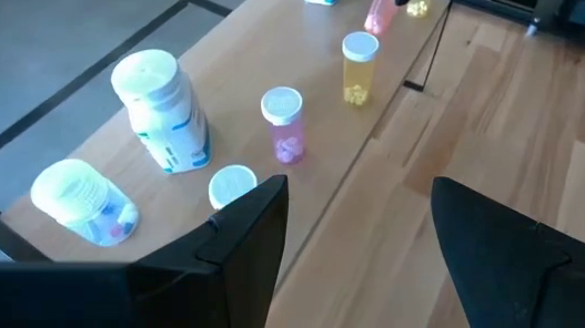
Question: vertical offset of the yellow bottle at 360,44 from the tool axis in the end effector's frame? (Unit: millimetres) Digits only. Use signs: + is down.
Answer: -25

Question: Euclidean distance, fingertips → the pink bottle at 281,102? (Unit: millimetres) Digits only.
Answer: 137

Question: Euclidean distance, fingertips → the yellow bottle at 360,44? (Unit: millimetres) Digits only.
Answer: 178

